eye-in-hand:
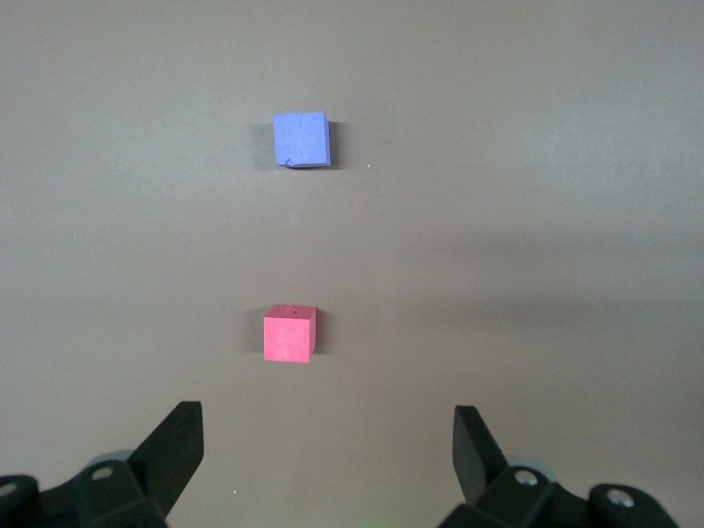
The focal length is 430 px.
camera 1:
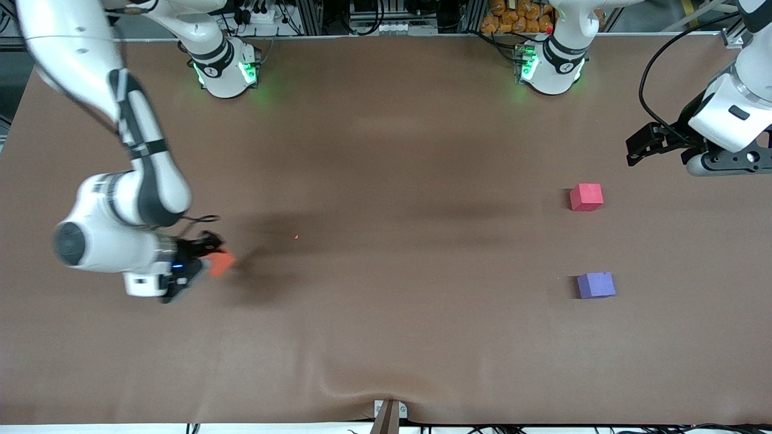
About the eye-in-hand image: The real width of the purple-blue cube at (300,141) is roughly 6.8 cm.
